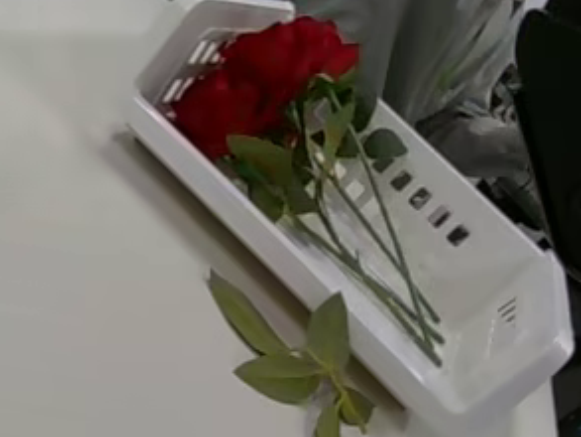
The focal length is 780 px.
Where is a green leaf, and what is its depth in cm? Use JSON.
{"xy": [231, 302], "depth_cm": 51.8}
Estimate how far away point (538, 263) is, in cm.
69.8
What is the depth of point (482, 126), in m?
1.143
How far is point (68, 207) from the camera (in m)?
0.481
